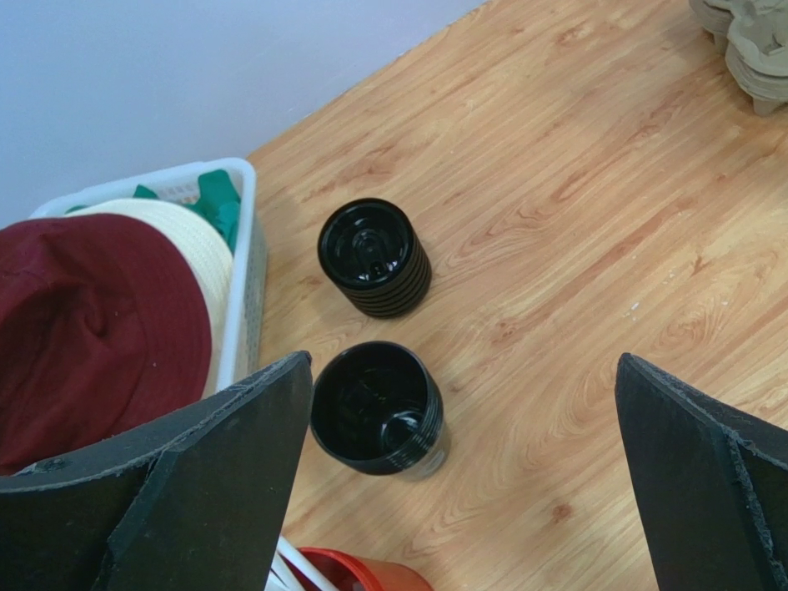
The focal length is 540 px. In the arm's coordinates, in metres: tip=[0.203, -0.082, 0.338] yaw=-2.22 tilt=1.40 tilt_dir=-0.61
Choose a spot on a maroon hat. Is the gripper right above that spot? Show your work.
Maroon hat: at (70, 346)
Where the gripper would land: (549, 532)
Gap right in the picture ≈ -0.315 m
Gap up in the picture ≈ 0.102 m
Picture right, in the arm's axes = (cos(yaw), sin(yaw)) = (cos(-2.22), sin(-2.22)) = (-0.605, -0.797)
Picture up, in the arm's axes = (-sin(yaw), cos(yaw)) = (0.797, -0.605)
Move = gap right × picture right + gap up × picture up = -0.315 × (-0.605, -0.797) + 0.102 × (0.797, -0.605) = (0.272, 0.189) m
New position = tip + move = (0.203, -0.082) + (0.272, 0.189) = (0.475, 0.107) m
Length of the move = √(0.272² + 0.189²) = 0.331 m
Lined up (within 0.02 m)? 0.331 ≥ 0.02, so no
